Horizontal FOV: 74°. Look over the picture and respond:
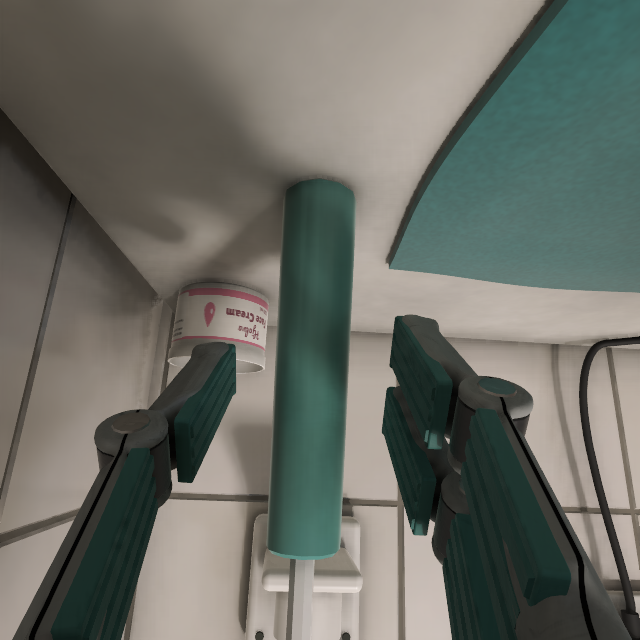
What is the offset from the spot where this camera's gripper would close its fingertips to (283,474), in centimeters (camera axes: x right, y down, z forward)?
(-0.9, 2.6, 0.5)

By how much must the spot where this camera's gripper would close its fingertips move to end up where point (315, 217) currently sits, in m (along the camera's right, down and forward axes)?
(0.001, -0.061, 0.026)

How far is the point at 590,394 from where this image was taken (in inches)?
14.92

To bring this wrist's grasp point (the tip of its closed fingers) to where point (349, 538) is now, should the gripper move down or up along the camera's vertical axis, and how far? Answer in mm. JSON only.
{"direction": "down", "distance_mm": 138}

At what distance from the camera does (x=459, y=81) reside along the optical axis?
115mm

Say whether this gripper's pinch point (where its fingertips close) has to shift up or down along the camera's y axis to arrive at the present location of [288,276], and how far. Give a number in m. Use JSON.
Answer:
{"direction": "up", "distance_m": 0.039}

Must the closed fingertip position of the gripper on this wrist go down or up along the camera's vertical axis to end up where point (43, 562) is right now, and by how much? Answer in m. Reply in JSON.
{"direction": "down", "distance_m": 0.095}

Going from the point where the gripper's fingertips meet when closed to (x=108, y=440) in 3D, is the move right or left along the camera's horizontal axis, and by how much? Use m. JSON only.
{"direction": "left", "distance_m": 0.041}

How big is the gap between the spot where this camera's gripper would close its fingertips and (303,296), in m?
0.037

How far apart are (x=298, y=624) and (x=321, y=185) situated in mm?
146

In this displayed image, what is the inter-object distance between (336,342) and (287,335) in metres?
0.017

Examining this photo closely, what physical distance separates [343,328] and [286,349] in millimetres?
21

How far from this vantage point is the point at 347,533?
312 millimetres

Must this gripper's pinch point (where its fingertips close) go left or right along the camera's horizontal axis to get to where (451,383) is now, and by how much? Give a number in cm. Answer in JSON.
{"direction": "right", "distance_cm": 3.2}

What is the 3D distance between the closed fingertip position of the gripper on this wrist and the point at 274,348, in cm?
24.0

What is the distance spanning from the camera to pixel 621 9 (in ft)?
0.293

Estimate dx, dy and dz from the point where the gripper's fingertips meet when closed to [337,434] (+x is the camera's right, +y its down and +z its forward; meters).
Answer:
(0.009, 0.014, 0.010)

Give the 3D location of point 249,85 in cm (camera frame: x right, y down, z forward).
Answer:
(-2.0, -6.6, 11.9)

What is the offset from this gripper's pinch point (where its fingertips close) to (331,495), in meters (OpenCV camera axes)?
(0.006, 0.032, 0.004)

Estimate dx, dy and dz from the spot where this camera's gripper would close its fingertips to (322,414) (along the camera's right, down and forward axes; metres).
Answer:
(0.004, 0.007, 0.008)
